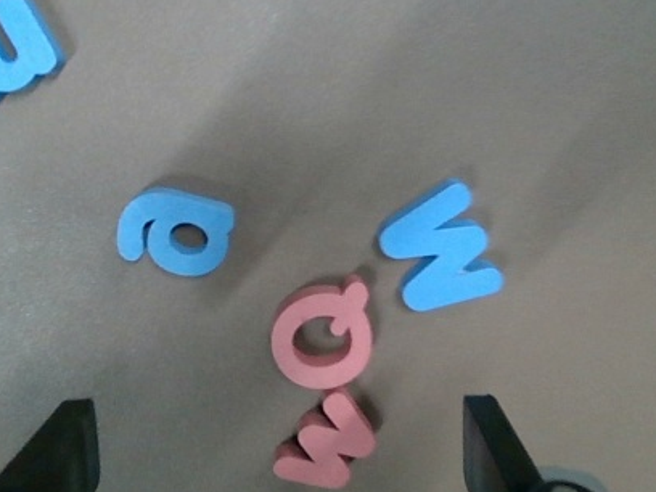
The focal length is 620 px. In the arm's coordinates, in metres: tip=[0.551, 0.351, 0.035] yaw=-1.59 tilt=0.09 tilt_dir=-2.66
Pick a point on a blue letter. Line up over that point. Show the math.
Blue letter: pixel (423, 229)
Spot straight below the gripper: (282, 348)
Error right in the image ≈ 0.044 m
Error up in the image ≈ 0.038 m
Image right, in the arm's axes = (cos(yaw), sin(yaw)) = (cos(-1.59), sin(-1.59)) = (-0.019, -1.000)
Image up, in the arm's axes = (-sin(yaw), cos(yaw)) = (1.000, -0.019)
Move = error right × image right + error up × image up = 0.044 × (-0.019, -1.000) + 0.038 × (1.000, -0.019) = (0.037, -0.045) m
Goal = tip + move = (0.551, 0.351) + (0.037, -0.045) = (0.588, 0.306) m
Distance to move = √(0.037² + (-0.045)²) = 0.058 m
Lined up to begin with (within 0.02 m)? 0.058 ≥ 0.02, so no
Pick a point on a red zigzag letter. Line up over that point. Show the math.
Red zigzag letter: pixel (315, 462)
Spot straight below the gripper: (282, 348)
Error right in the image ≈ 0.010 m
Error up in the image ≈ -0.041 m
Image right, in the arm's axes = (cos(yaw), sin(yaw)) = (cos(-1.59), sin(-1.59)) = (-0.019, -1.000)
Image up, in the arm's axes = (-sin(yaw), cos(yaw)) = (1.000, -0.019)
Move = error right × image right + error up × image up = 0.010 × (-0.019, -1.000) + (-0.041) × (1.000, -0.019) = (-0.041, -0.009) m
Goal = tip + move = (0.551, 0.351) + (-0.041, -0.009) = (0.510, 0.342) m
Distance to move = √((-0.041)² + (-0.009)²) = 0.042 m
Lined up to begin with (within 0.02 m)? 0.042 ≥ 0.02, so no
